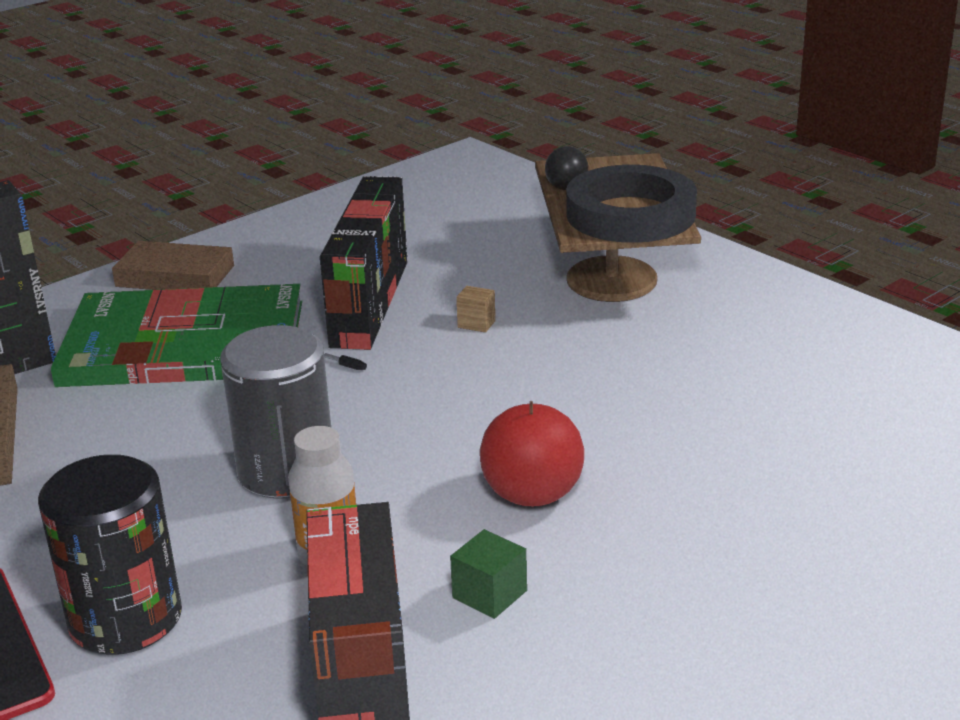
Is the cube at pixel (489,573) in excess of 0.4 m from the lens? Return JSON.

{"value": true}

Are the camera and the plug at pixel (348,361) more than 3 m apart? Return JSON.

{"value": false}

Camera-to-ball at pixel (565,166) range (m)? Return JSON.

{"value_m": 1.3}

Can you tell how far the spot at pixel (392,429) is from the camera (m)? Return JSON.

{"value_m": 1.1}

